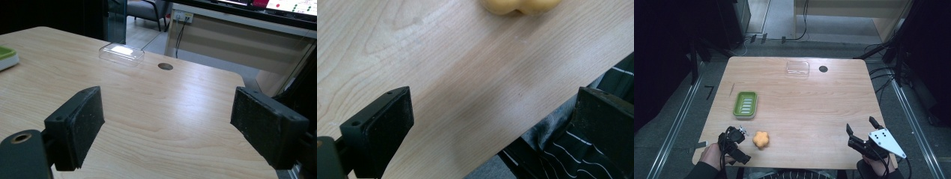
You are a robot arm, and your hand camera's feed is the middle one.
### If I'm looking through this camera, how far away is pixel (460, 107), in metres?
Roughly 0.132 m from the viewpoint.

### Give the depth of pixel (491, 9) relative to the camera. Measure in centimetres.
I'd say 9.8 cm.

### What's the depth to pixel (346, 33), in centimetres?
That's 11.7 cm.

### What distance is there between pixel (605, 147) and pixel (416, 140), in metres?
The distance is about 0.129 m.

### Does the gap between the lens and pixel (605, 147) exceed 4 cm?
Yes

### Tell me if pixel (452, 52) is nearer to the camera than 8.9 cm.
No

